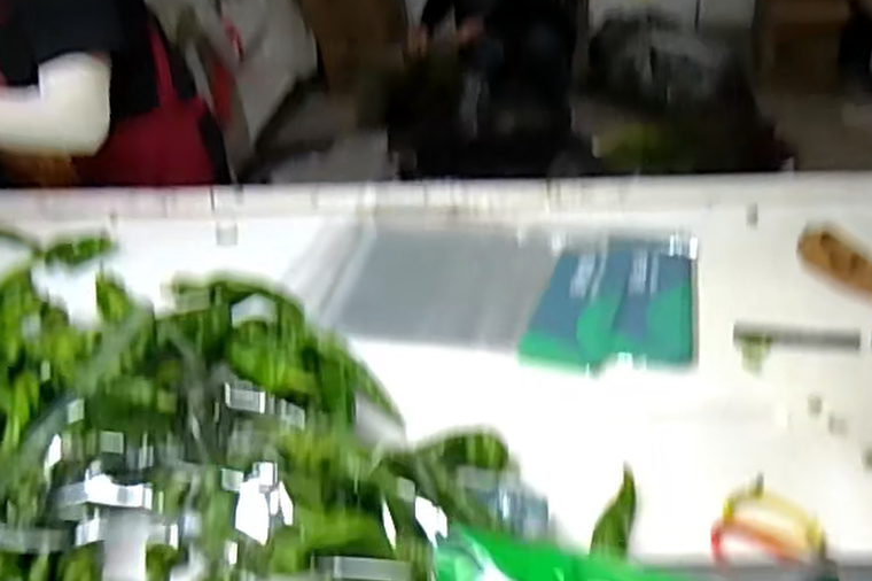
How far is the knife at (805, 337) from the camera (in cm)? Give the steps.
Edges: (732, 333), (862, 342)
True size across the view ≈ 15.0 cm
Apparent size = √((862 - 732)² + (342 - 333)²) = 130 px
Focal length ≈ 830 px
Depth = focal length × true size / apparent size = 830 × 15.0 / 130 = 95.8 cm
